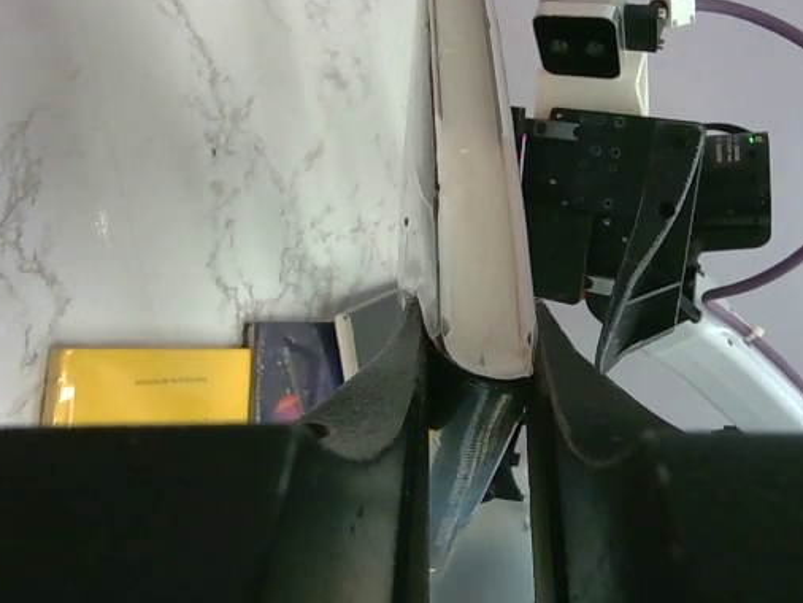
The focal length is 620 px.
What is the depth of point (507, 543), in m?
0.90
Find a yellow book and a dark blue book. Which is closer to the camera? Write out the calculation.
Yellow book: pixel (96, 387), depth ≈ 39.0 cm
Dark blue book: pixel (297, 361), depth ≈ 53.9 cm
Depths: 39.0 < 53.9
Answer: yellow book
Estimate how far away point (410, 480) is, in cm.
9.2
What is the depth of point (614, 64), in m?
0.30
